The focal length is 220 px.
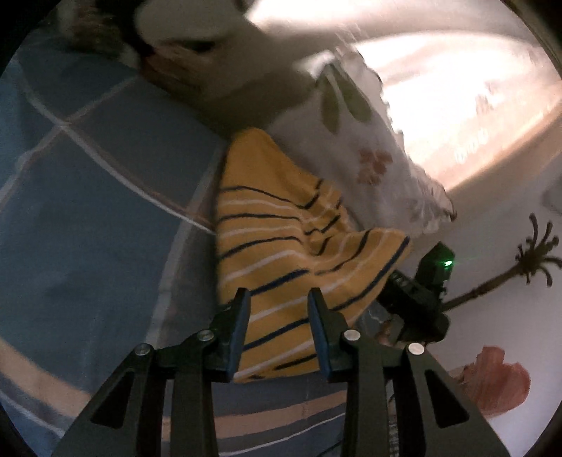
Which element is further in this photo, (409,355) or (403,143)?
(403,143)

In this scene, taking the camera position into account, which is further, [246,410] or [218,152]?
[218,152]

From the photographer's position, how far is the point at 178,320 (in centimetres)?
15.7

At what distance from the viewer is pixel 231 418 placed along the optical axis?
0.476 ft

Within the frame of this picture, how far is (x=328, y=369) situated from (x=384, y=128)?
1.092 feet

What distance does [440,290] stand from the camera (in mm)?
220

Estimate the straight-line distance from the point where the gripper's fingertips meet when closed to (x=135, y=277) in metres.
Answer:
0.115

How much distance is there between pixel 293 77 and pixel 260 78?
5.2 cm

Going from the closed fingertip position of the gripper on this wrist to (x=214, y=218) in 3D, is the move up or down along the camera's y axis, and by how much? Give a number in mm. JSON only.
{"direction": "up", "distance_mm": 56}

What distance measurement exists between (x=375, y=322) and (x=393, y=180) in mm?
374

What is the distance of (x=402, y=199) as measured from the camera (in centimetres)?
39.4

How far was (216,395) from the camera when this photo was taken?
0.150 meters

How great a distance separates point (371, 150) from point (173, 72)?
1.060 ft

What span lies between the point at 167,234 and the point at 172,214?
0.022 meters

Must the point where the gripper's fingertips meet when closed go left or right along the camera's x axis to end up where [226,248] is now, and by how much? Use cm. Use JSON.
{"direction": "left", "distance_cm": 5.0}

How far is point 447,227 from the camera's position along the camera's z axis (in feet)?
1.775

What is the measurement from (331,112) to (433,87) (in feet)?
0.757

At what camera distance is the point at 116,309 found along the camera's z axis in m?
0.120

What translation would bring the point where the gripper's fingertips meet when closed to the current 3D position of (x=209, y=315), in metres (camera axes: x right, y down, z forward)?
(-0.065, 0.038, 0.052)

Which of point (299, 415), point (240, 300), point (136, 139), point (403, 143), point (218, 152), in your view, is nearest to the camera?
point (240, 300)

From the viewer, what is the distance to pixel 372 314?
51.3cm

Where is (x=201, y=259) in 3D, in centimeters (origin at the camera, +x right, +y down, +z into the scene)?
(-7.6, 2.2, 20.1)

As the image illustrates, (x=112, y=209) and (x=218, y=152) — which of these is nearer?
(x=112, y=209)

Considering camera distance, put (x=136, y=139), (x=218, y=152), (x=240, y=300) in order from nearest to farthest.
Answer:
(x=240, y=300) → (x=136, y=139) → (x=218, y=152)

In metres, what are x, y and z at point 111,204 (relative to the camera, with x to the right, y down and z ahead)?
(-0.146, -0.028, 0.144)

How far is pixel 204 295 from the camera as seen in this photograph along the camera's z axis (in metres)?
0.188

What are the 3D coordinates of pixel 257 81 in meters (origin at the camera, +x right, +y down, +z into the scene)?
(-0.035, -0.245, 0.277)
